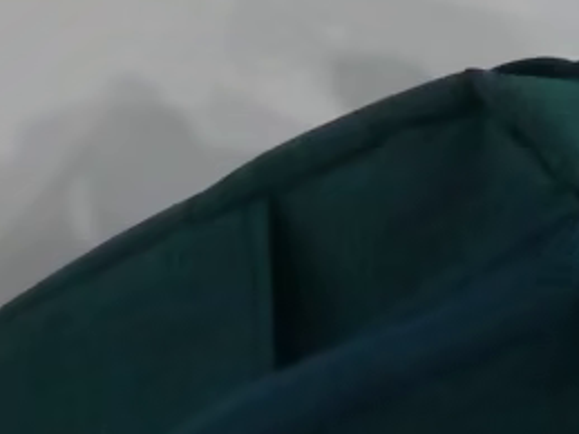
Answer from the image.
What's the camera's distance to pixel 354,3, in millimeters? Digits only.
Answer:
516
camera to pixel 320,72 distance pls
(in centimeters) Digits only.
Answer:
48.6
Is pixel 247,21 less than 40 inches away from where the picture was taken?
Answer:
Yes.
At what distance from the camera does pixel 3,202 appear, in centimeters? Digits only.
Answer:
38.5
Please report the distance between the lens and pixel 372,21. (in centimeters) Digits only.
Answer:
51.6
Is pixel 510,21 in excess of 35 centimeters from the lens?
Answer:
Yes.
